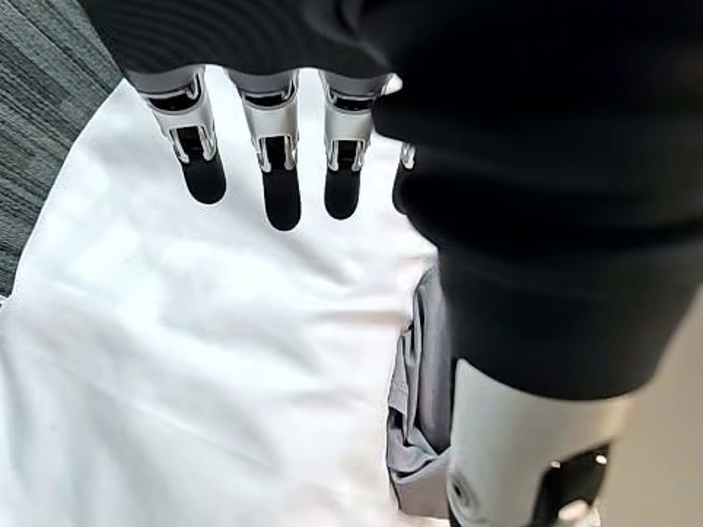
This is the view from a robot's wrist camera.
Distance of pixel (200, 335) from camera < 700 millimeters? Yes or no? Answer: Yes
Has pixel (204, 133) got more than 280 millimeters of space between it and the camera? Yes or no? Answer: No
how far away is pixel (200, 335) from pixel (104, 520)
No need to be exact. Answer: 120 millimeters
